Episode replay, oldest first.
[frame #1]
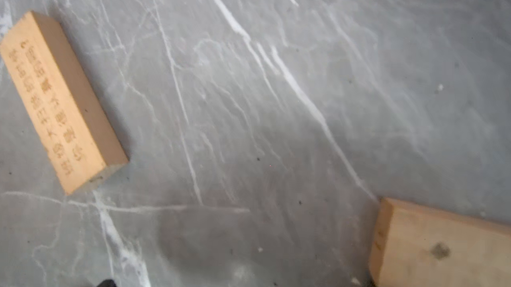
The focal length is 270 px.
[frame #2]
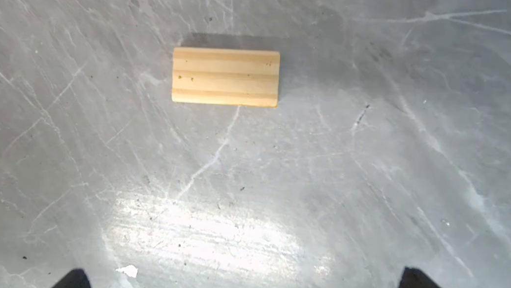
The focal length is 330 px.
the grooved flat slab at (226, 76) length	59 mm
